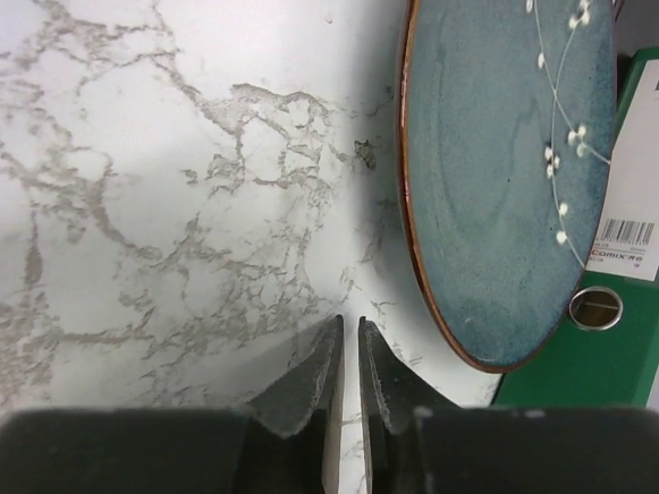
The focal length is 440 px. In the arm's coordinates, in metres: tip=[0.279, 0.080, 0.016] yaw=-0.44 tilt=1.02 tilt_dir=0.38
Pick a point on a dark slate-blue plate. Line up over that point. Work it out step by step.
Dark slate-blue plate: at (508, 108)
Where the gripper would land: (350, 334)
Gap right in the image ~ 0.106 m
Gap up in the image ~ 0.085 m
Image right, in the arm's axes = (cos(yaw), sin(yaw)) = (cos(-0.44), sin(-0.44)) = (0.905, -0.426)
Image up, in the arm's axes = (-sin(yaw), cos(yaw)) = (0.426, 0.905)
Move = gap right * image right + gap up * image up = 0.106 * (0.905, -0.426) + 0.085 * (0.426, 0.905) = (0.132, 0.032) m
New position = tip + move = (0.279, 0.080) + (0.132, 0.032) = (0.411, 0.112) m
Length of the move = sqrt(0.132**2 + 0.032**2) = 0.136 m
Lined up before the move (within 0.02 m)? 0.136 >= 0.02, so no
